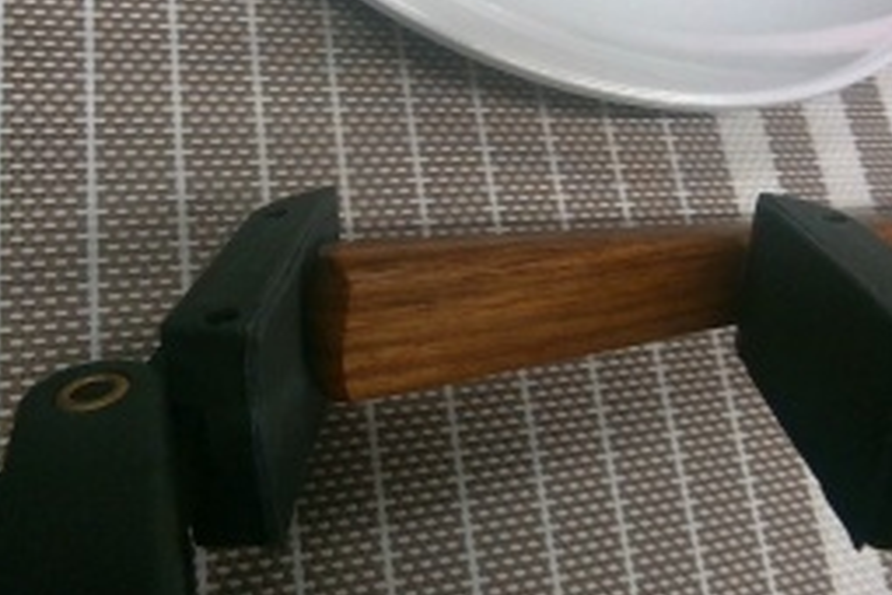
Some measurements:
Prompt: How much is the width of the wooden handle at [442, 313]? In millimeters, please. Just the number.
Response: 16

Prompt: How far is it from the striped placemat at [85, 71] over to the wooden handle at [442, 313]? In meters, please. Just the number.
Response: 0.075

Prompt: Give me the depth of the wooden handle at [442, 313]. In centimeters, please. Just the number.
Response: 8.5

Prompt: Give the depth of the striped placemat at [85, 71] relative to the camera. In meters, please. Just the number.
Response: 0.119

